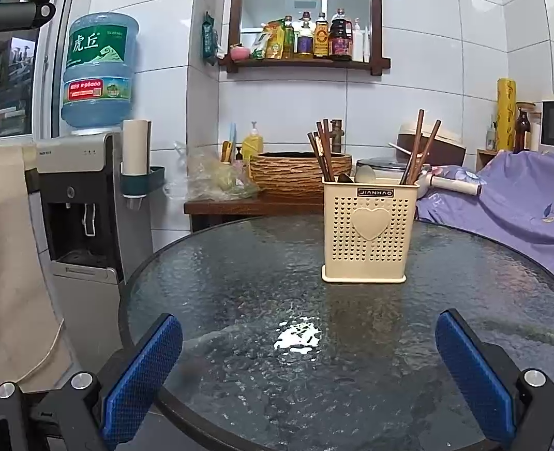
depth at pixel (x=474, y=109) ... 130.5cm
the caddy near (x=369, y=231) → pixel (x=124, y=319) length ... 37.1cm
